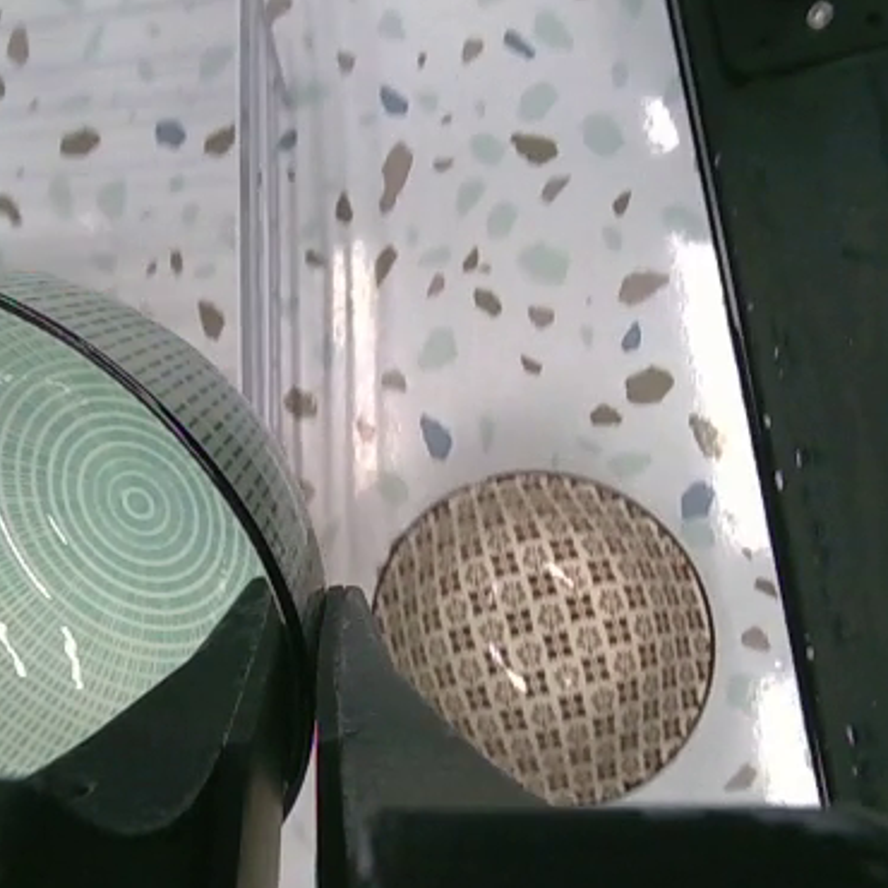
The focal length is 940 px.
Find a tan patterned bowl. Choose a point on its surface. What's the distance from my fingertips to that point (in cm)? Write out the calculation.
Where the fingertips would meet: pixel (306, 604), depth ≈ 14.8 cm
Tan patterned bowl: pixel (543, 610), depth ≈ 37.0 cm
Forward = object depth - fingertip depth = 37.0 - 14.8 = 22.2 cm
Right of the fingertips ≈ 8.1 cm
Down from the fingertips ≈ 3.9 cm
Total distance = √(forward² + right² + down²) = √(22.2² + 8.1² + 3.9²) = 24.0 cm
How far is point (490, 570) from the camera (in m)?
0.371
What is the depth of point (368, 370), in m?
0.402
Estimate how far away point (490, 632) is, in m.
0.373
